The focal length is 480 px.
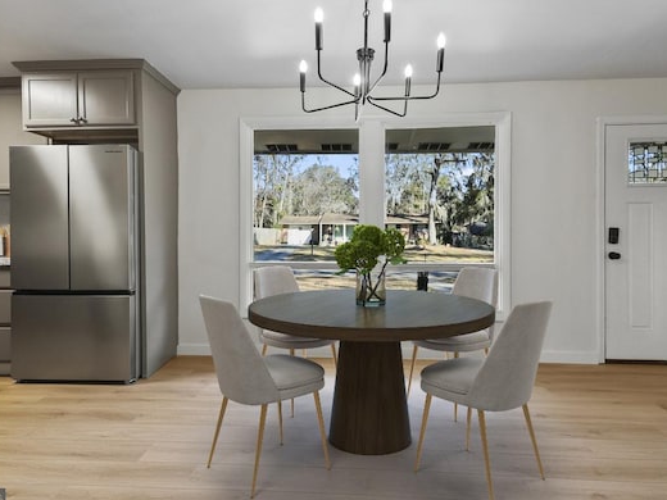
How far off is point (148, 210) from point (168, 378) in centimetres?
127

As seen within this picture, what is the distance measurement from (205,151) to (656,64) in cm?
362

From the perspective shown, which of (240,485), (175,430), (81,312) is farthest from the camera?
(81,312)

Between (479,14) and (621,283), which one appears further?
(621,283)

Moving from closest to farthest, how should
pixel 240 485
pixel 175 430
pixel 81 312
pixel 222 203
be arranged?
pixel 240 485
pixel 175 430
pixel 81 312
pixel 222 203

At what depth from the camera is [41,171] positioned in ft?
11.2

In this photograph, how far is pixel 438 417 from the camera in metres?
2.89

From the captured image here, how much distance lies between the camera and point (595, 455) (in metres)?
2.41

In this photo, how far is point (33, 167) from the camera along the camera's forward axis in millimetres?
3427

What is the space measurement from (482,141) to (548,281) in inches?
51.2

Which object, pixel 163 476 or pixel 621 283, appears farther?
pixel 621 283

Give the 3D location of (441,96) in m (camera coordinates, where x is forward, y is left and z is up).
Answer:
(4.09, -0.92, 1.30)

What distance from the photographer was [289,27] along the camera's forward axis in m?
2.95

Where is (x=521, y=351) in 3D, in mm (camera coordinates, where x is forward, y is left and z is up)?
(1941, -750, -406)

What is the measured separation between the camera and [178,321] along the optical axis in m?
4.28

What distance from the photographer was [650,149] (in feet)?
12.9

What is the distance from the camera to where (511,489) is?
2102 millimetres

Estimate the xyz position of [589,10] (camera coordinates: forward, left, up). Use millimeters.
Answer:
(2707, -1443, 1350)

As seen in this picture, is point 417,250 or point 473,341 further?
point 417,250

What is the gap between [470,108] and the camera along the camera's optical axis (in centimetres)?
407

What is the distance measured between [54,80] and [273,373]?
288 centimetres

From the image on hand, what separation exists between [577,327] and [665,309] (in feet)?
2.29

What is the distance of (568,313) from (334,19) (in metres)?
2.96
